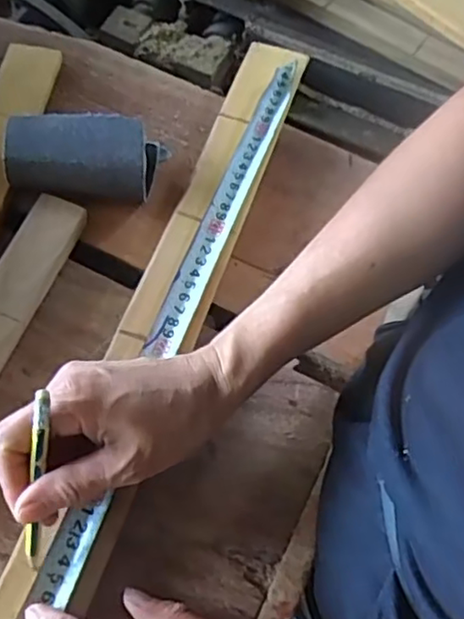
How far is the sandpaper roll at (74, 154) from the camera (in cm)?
46.8
